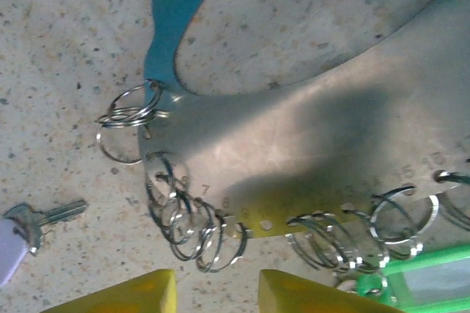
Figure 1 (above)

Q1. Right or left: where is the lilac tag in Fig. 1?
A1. left

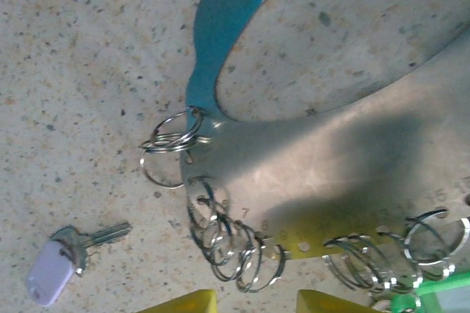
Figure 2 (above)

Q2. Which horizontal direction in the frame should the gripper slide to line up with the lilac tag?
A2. left

